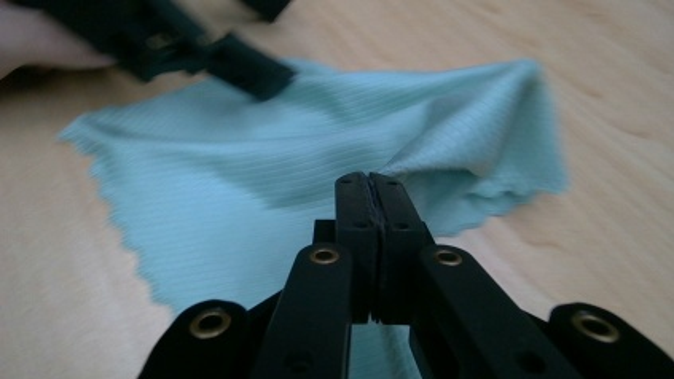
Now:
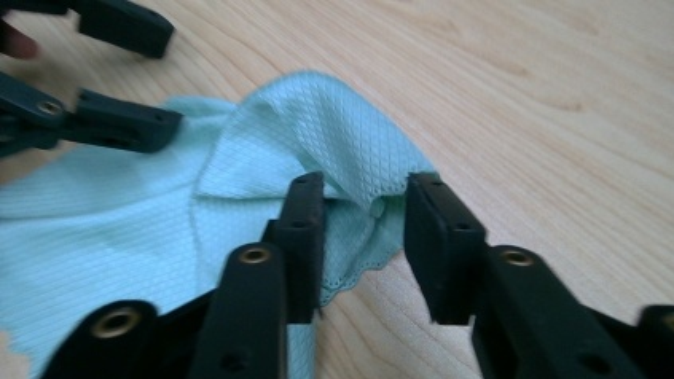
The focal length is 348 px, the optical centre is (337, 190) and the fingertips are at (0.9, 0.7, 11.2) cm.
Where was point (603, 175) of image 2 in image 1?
[660, 198]
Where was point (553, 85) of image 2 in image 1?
[624, 111]
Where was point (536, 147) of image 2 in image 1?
[600, 162]
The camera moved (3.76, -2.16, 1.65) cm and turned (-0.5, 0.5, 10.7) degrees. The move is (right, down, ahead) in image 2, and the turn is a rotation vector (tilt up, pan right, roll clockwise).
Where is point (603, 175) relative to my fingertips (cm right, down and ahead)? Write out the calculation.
Same point in image 1: (660, 198)
Lens distortion: small
Without the rotation = (660, 198) rotated by (0.5, -0.5, -10.7) degrees = (650, 136)
Shift in x = 650 − 603 = 47 px
Pixels from centre = 650 − 337 = 313 px
Depth = (focal length × move right − pixels from centre × move ahead) / shift = (348 × 3.76 − 313 × 1.65) / 47 = (1308.48 − 516.45) / 47 = 792.03 / 47 = 16.9 cm
Right of the camera ≈ 13.1 cm
Down from the camera ≈ -0.7 cm
Offset = (right, down, depth) − fingertips = (13.1, -0.7, 16.9) − (0.9, 0.7, 11.2) = (12.2, -1.4, 5.7) cm
Between the fingers? no
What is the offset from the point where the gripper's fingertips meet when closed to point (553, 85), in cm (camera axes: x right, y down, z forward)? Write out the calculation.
Same point in image 1: (624, 111)
Lens distortion: small
Without the rotation = (624, 111) rotated by (0.5, -0.5, -10.7) degrees = (600, 57)
Shift in x = 600 − 553 = 47 px
Pixels from centre = 600 − 337 = 263 px
Depth = (focal length × move right − pixels from centre × move ahead) / shift = (348 × 3.76 − 263 × 1.65) / 47 = (1308.48 − 433.95) / 47 = 874.53 / 47 = 18.6 cm
Right of the camera ≈ 11.7 cm
Down from the camera ≈ -5.7 cm
Offset = (right, down, depth) − fingertips = (11.7, -5.7, 18.6) − (0.9, 0.7, 11.2) = (10.8, -6.4, 7.4) cm
Between the fingers? no
